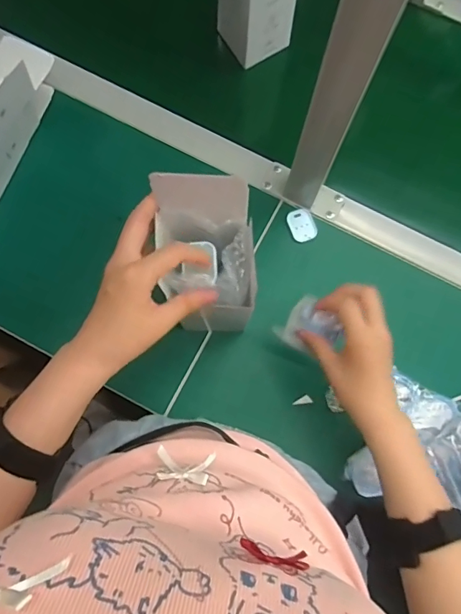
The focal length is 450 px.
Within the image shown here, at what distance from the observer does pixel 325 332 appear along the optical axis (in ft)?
1.43

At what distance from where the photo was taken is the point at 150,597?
0.18 m

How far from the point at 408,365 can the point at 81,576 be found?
19.71 inches

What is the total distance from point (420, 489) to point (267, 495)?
0.454 feet

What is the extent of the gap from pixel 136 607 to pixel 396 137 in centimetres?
89.8

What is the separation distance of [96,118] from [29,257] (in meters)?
0.20

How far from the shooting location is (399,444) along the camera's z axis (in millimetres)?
370

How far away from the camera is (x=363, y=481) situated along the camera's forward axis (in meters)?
0.48

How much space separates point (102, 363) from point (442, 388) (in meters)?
0.43

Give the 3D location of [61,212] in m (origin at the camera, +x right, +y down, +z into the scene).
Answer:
(-0.230, -0.129, 0.616)

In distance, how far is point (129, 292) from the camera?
1.059 ft

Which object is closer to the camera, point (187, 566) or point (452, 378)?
point (187, 566)

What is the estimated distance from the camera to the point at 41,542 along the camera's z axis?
192 millimetres

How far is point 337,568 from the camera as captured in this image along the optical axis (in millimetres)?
290

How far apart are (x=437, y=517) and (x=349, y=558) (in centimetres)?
8.5

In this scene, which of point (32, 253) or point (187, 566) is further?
point (32, 253)

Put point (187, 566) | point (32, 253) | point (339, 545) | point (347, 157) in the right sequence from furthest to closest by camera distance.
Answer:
point (347, 157), point (32, 253), point (339, 545), point (187, 566)

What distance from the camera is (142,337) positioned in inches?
13.43

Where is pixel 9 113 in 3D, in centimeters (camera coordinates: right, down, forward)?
(-23.9, -20.9, 49.0)

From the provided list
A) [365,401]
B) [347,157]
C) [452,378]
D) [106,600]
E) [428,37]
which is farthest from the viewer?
[347,157]

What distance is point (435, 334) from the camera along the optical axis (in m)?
0.57

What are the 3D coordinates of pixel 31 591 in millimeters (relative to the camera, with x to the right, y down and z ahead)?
(-75, 107, 170)

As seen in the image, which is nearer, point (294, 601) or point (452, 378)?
point (294, 601)
